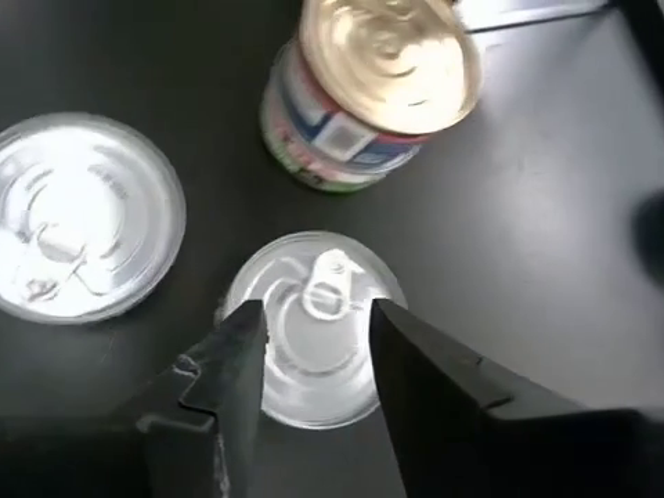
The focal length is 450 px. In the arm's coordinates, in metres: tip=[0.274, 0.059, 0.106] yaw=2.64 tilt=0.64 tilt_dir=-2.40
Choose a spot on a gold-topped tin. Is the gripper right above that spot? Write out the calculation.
Gold-topped tin: pixel (382, 83)
Going straight down, the gripper lands at: (251, 338)
Gap right in the image ≈ 0.042 m
Gap up in the image ≈ 0.103 m
Image right, in the arm's axes = (cos(yaw), sin(yaw)) = (cos(2.64), sin(2.64)) = (-0.877, 0.481)
Image up, in the arm's axes = (-sin(yaw), cos(yaw)) = (-0.481, -0.877)
Move = gap right × image right + gap up × image up = 0.042 × (-0.877, 0.481) + 0.103 × (-0.481, -0.877) = (-0.086, -0.070) m
Target = tip + move = (0.274, 0.059) + (-0.086, -0.070) = (0.188, -0.011) m
Length of the move = √((-0.086)² + (-0.070)²) = 0.111 m
Lined up (within 0.02 m)? 0.111 ≥ 0.02, so no
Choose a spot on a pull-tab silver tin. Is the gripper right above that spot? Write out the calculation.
Pull-tab silver tin: pixel (314, 325)
Going straight down, the gripper lands at: (251, 338)
Gap right in the image ≈ 0.024 m
Gap up in the image ≈ 0.005 m
Image right, in the arm's axes = (cos(yaw), sin(yaw)) = (cos(2.64), sin(2.64)) = (-0.877, 0.481)
Image up, in the arm's axes = (-sin(yaw), cos(yaw)) = (-0.481, -0.877)
Move = gap right × image right + gap up × image up = 0.024 × (-0.877, 0.481) + 0.005 × (-0.481, -0.877) = (-0.023, 0.007) m
Target = tip + move = (0.274, 0.059) + (-0.023, 0.007) = (0.251, 0.066) m
Length of the move = √((-0.023)² + 0.007²) = 0.024 m
Lined up (within 0.02 m)? 0.024 ≥ 0.02, so no
